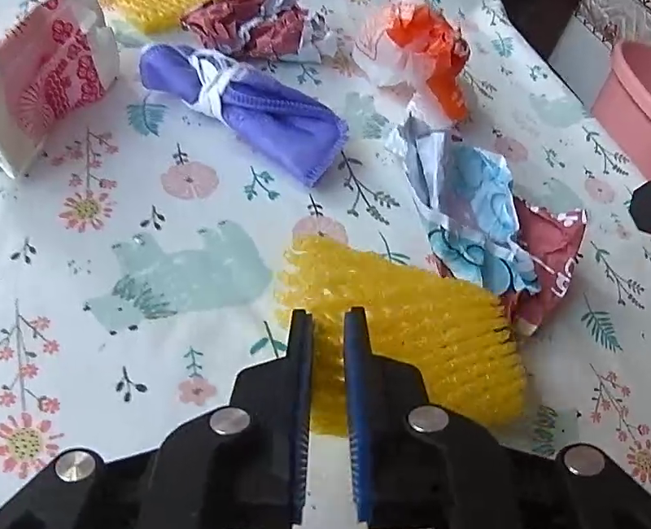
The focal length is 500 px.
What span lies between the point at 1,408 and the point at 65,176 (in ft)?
0.329

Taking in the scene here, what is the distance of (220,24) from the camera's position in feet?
0.758

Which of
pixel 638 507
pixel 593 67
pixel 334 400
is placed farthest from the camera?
pixel 593 67

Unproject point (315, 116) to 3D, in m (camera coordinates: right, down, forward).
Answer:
(-0.005, -0.065, 0.215)

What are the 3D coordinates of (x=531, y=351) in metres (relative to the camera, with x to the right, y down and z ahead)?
(0.083, 0.037, 0.190)

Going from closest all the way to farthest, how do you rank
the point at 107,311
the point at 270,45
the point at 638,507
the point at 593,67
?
the point at 638,507
the point at 107,311
the point at 270,45
the point at 593,67

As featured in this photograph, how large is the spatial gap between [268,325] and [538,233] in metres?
0.115

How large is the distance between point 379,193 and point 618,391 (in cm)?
14.0

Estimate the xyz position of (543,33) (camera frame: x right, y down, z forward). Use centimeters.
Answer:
(58.4, -59.5, 113.3)

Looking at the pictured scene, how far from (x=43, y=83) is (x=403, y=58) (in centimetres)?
17.1

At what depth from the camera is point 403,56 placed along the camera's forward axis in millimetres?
231

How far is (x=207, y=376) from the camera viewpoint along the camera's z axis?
0.509 feet

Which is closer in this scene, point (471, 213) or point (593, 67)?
point (471, 213)

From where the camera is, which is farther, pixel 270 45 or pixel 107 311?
pixel 270 45

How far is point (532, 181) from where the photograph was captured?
259 millimetres

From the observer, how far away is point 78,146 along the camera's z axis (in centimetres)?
19.5

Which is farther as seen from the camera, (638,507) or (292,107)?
(292,107)

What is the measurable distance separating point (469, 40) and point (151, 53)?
9.70 inches

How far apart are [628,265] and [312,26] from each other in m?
0.219

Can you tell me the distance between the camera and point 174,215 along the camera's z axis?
189 millimetres

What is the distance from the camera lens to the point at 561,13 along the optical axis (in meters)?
1.086

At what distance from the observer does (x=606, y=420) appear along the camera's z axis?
6.92 inches

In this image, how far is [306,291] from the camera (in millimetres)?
140
